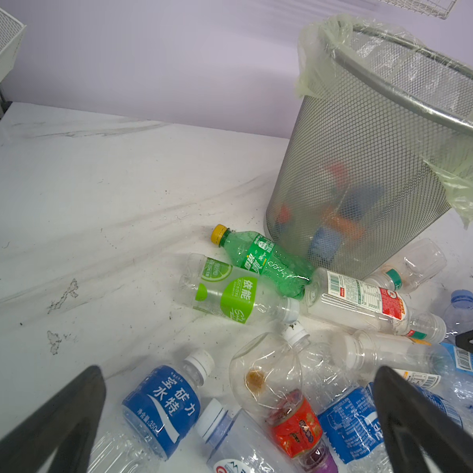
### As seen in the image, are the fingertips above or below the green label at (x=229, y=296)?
Below

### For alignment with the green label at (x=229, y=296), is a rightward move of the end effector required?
No

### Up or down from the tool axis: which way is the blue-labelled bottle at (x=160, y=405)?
Down

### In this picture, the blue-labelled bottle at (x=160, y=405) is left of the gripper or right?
Left

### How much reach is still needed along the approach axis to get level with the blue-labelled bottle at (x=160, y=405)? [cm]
Approx. 9.0cm

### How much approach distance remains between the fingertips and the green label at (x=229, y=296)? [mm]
Approx. 201mm

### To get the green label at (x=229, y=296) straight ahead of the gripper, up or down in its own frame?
Down

